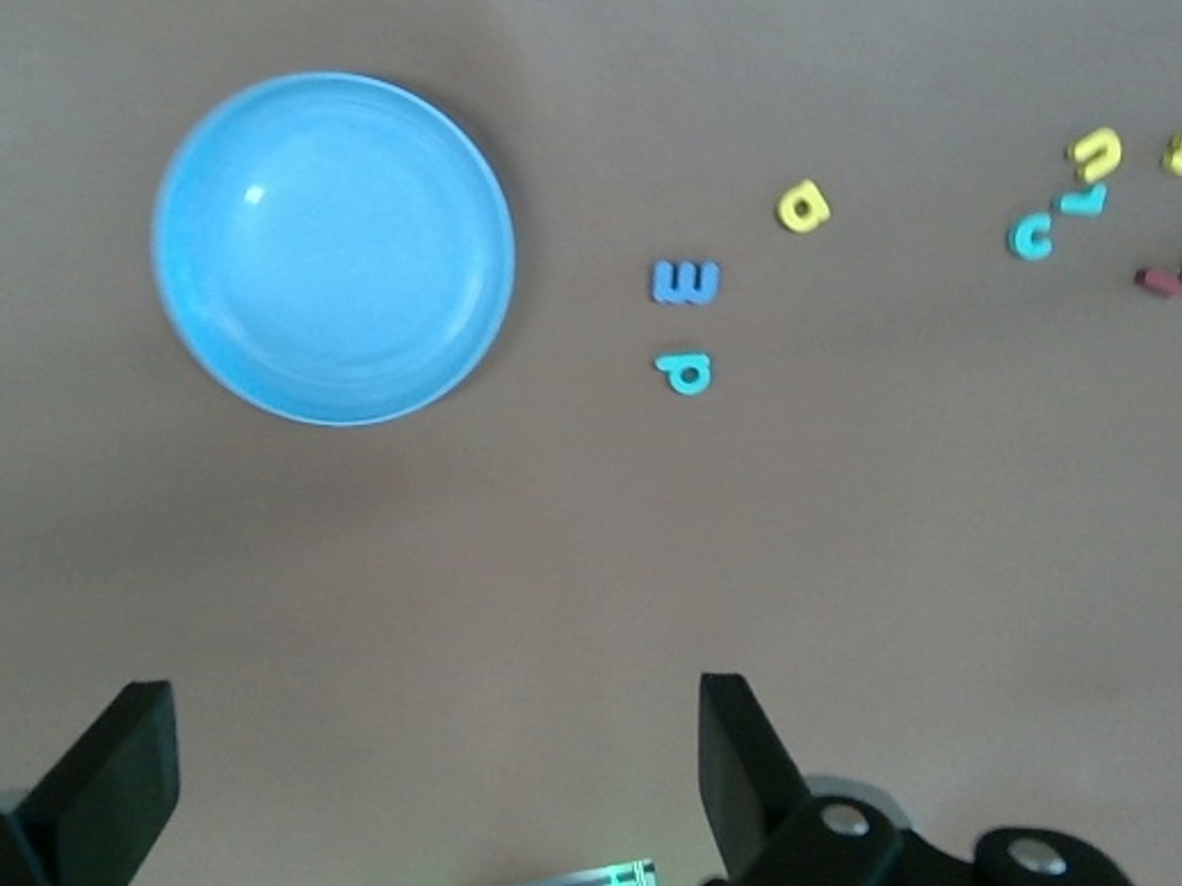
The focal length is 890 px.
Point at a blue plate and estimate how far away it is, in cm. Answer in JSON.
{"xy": [336, 245], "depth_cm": 51.0}
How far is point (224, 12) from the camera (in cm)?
47.9
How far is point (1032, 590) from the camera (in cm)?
58.6
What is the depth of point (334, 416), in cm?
52.2
